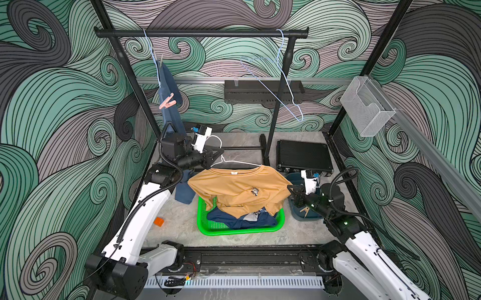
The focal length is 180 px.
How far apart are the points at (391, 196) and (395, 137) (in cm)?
26.0
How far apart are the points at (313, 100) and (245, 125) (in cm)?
44.5
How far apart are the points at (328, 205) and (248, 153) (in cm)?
60.3
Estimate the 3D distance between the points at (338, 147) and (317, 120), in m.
0.227
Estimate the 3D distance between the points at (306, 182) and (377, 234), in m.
0.537
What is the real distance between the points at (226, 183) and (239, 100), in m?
0.508
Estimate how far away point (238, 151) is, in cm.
113.6
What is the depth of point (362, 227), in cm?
54.0
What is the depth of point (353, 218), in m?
0.560
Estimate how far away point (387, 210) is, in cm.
82.5
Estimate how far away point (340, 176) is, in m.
0.542
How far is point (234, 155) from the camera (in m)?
1.114
